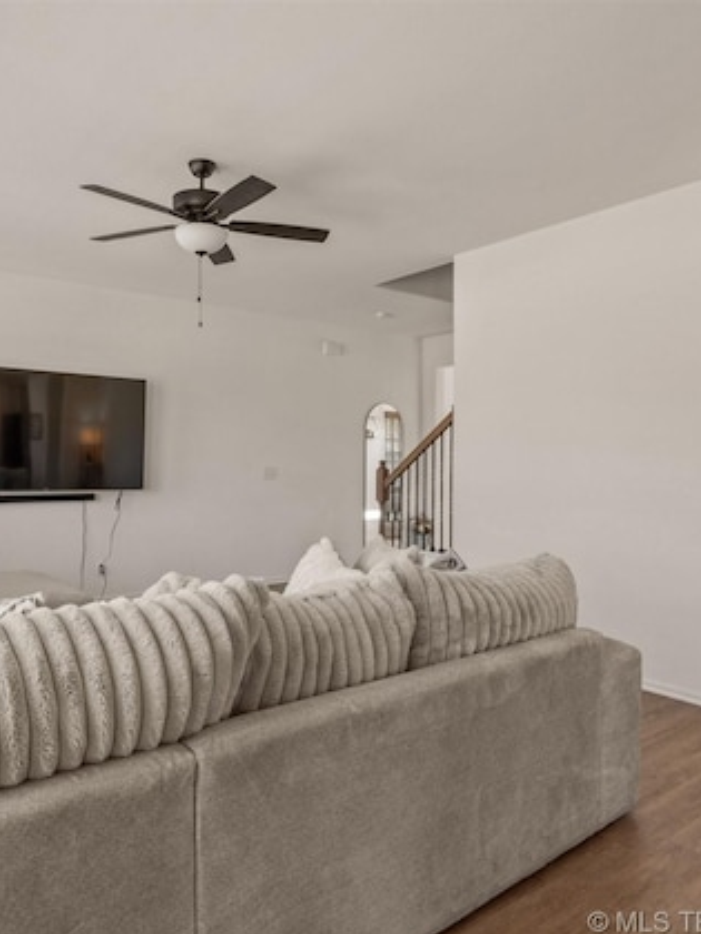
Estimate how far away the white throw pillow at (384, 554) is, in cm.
232.8
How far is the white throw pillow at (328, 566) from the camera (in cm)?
219.2
